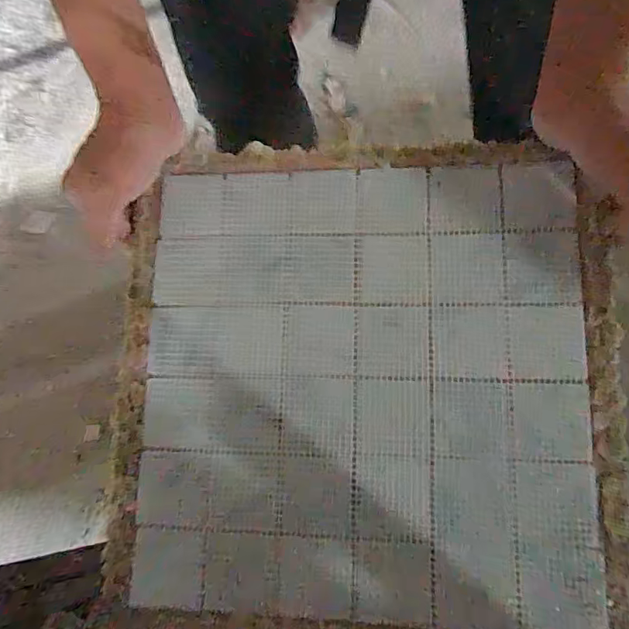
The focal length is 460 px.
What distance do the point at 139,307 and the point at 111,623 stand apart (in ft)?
0.694

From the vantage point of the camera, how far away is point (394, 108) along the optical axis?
0.908 meters

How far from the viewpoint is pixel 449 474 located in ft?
0.973

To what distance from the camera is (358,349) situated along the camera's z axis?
0.319 meters

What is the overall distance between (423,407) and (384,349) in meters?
0.046

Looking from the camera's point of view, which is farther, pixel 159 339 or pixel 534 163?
pixel 159 339

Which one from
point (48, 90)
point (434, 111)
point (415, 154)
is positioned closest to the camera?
point (415, 154)

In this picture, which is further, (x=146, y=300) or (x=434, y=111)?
(x=434, y=111)

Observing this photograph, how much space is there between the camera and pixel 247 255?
0.341m

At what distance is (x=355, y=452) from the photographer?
31.2 cm

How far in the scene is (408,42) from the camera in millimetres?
879

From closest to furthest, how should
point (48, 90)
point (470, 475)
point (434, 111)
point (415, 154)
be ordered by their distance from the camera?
point (470, 475)
point (415, 154)
point (434, 111)
point (48, 90)

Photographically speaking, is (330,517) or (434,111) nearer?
(330,517)

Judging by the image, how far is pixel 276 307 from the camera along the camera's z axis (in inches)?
13.07

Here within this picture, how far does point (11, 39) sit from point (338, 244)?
1263mm

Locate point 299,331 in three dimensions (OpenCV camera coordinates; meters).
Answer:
(-0.008, 0.011, 0.327)

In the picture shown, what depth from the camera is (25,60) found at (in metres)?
1.116

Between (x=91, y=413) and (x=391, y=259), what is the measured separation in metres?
0.699

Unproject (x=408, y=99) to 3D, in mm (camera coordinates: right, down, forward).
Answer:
(197, -443, 897)

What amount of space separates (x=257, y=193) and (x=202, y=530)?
241mm

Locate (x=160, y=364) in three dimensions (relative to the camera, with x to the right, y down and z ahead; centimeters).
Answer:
(-10.8, 3.4, 34.4)

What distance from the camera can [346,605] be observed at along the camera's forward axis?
30.1 centimetres

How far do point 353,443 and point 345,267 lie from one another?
0.121m
